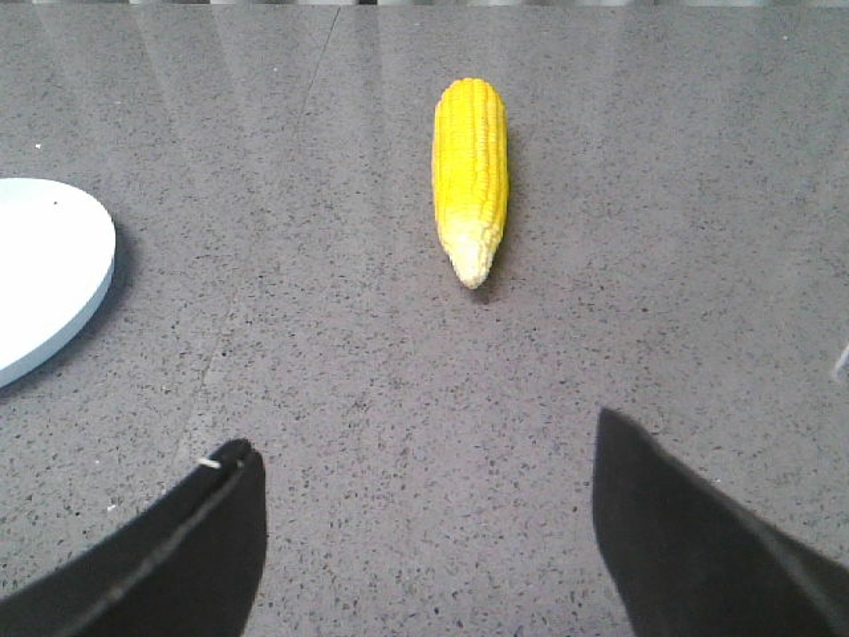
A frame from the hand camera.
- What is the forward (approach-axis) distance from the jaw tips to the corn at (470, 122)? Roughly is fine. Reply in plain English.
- About 0.34 m.
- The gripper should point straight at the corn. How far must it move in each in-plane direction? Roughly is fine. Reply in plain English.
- 0.03 m to the right and 0.03 m up in the end effector's frame.
